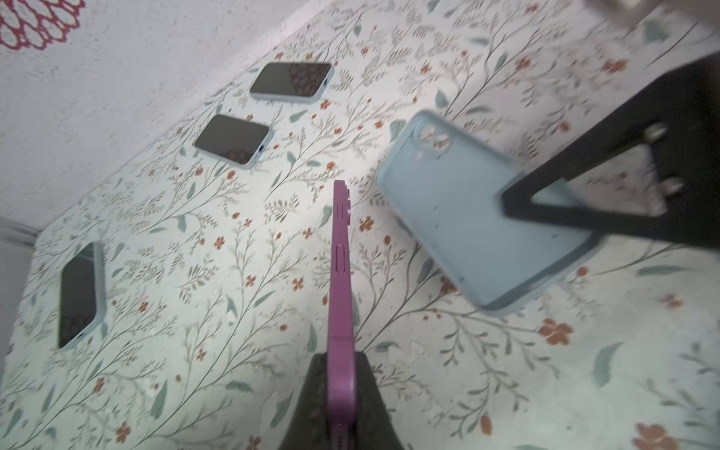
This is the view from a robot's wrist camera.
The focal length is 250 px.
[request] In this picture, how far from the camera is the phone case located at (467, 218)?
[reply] Somewhere near 16.8 cm.
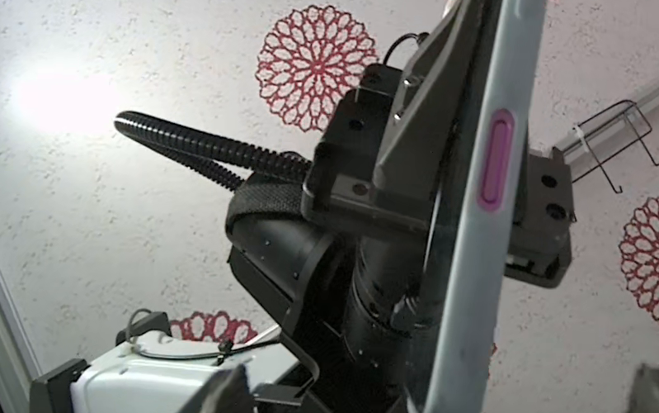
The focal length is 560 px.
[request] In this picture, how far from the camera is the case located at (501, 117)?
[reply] Somewhere near 11.7 cm.
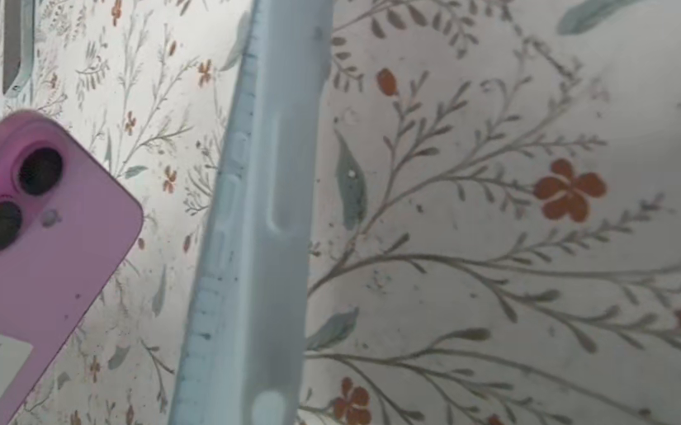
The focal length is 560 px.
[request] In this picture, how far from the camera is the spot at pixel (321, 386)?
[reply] Somewhere near 18.7 cm.
